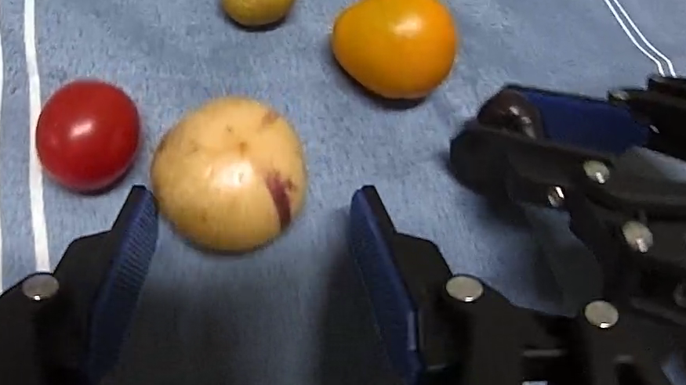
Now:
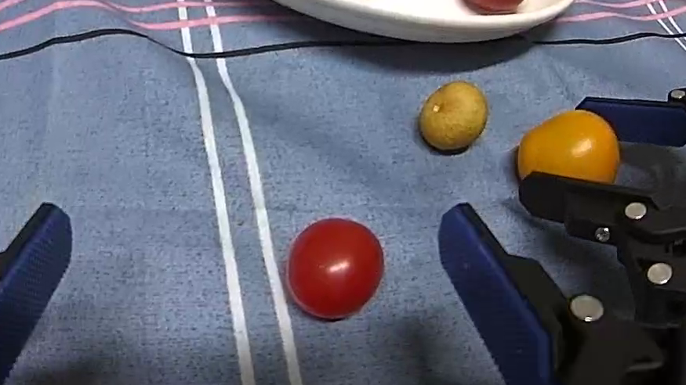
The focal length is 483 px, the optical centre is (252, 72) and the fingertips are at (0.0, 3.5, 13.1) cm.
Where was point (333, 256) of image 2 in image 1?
[79, 117]
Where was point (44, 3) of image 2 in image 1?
out of view
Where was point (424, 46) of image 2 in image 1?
out of view
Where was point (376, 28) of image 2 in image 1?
out of view
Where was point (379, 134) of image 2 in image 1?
[178, 6]
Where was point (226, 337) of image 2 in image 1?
out of view
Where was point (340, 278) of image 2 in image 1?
[83, 140]
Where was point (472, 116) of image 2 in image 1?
out of view
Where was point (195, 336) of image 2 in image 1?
out of view
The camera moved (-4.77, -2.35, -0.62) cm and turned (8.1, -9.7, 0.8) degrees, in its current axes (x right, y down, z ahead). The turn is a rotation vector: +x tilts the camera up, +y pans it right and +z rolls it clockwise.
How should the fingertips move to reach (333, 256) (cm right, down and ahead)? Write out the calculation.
Same point in image 1: (79, 117)
Lens distortion: too large to triangulate
Depth ≈ 12.5 cm
Right of the camera ≈ 2.2 cm
Down from the camera ≈ 5.1 cm
From the fingertips = (right, down, depth) - fingertips = (2.2, 5.1, 12.5) - (0.0, 3.5, 13.1) = (2.2, 1.6, -0.6) cm
Between the fingers? maybe
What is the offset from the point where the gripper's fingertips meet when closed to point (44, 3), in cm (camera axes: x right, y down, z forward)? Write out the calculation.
Same point in image 1: out of view, so can't triangulate
Depth ≈ 21.6 cm
Right of the camera ≈ -10.1 cm
Down from the camera ≈ -3.3 cm
From the fingertips = (right, down, depth) - fingertips = (-10.1, -3.3, 21.6) - (0.0, 3.5, 13.1) = (-10.1, -6.8, 8.5) cm
Between the fingers? no
